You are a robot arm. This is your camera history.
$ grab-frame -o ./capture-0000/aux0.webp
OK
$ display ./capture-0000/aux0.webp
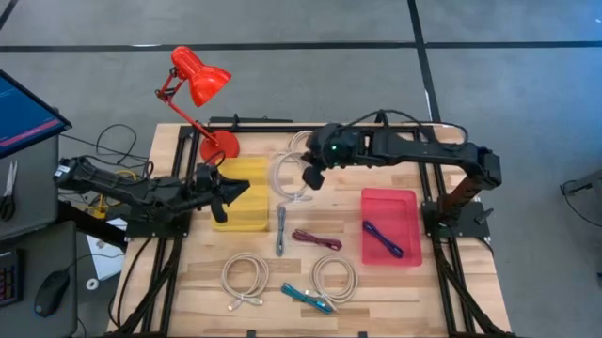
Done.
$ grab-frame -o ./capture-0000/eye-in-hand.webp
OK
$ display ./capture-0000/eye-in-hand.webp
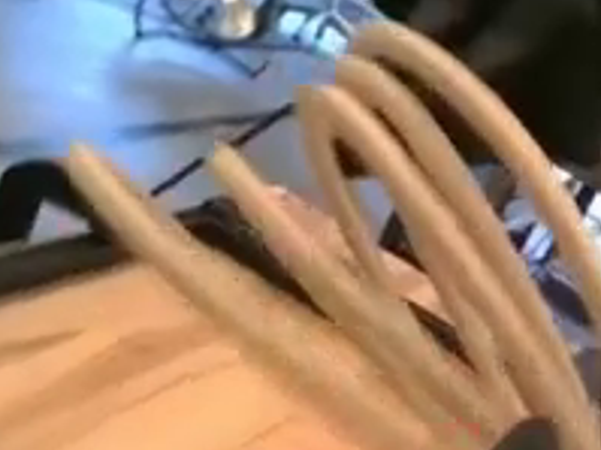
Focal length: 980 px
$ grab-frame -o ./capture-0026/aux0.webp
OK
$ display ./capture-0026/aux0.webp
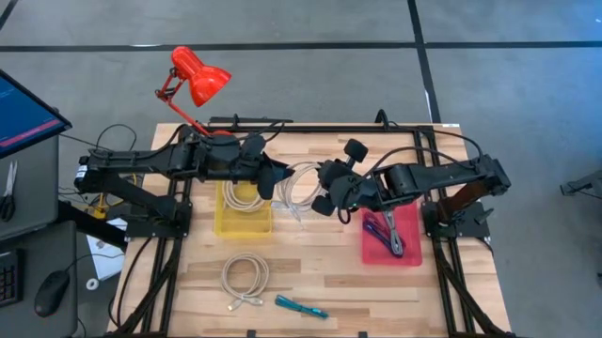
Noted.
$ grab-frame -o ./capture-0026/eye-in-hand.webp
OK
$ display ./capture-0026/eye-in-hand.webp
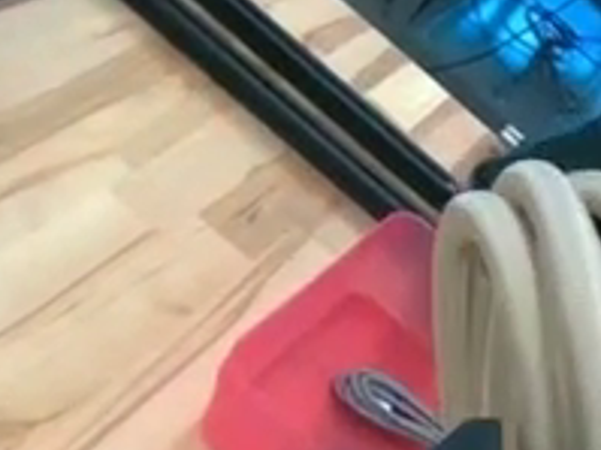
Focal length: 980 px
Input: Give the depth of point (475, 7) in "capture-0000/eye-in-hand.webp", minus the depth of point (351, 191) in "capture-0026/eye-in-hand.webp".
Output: -16.4 inches
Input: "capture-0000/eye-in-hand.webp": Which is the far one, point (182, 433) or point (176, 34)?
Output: point (176, 34)
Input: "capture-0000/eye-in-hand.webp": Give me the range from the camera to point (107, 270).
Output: 28.3 inches
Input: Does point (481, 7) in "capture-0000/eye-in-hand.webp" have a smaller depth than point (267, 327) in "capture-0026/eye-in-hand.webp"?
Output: yes
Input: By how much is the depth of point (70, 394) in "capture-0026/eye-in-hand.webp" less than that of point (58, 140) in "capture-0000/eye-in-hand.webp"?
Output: 106.2 inches
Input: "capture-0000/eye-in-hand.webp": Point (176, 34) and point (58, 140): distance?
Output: 64.3 inches
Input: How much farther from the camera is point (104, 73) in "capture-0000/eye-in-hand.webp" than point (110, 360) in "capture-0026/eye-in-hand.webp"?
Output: 133.4 inches
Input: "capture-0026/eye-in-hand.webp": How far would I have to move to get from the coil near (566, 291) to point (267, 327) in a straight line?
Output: 15.5 inches
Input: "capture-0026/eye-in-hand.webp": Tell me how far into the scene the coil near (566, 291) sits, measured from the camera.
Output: 4.4 inches
